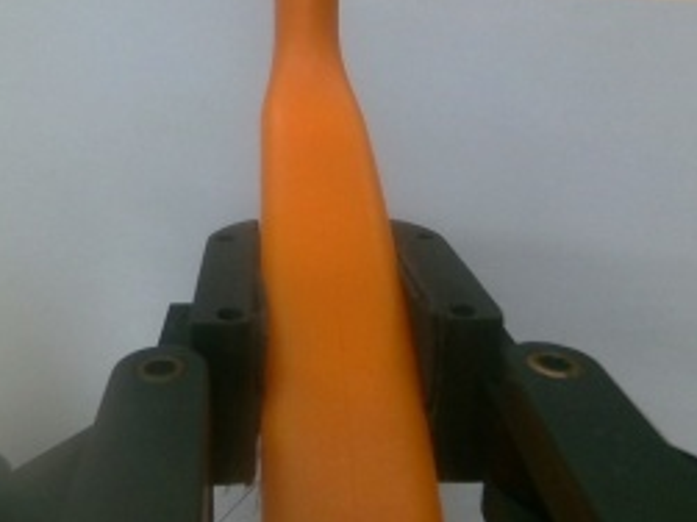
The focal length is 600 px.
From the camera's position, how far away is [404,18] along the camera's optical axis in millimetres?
312

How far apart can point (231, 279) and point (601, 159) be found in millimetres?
194

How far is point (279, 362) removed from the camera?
0.277ft

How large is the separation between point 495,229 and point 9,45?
28.4 cm

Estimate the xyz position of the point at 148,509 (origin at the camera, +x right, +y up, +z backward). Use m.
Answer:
(-0.017, -0.021, -0.050)

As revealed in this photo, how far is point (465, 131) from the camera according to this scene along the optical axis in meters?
0.254

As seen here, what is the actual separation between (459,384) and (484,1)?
11.27 inches

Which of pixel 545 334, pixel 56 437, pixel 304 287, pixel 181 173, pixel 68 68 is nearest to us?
pixel 304 287

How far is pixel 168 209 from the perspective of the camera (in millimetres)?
230

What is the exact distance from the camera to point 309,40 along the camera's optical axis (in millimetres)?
138

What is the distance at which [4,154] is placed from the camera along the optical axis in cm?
25.5

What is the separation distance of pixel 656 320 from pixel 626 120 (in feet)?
0.317

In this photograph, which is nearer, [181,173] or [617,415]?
[617,415]

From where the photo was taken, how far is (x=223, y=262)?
0.308 ft

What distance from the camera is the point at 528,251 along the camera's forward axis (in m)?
0.215

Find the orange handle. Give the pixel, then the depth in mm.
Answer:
(331, 265), 93 mm

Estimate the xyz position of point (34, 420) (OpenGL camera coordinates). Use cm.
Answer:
(-9.6, -4.9, -17.4)
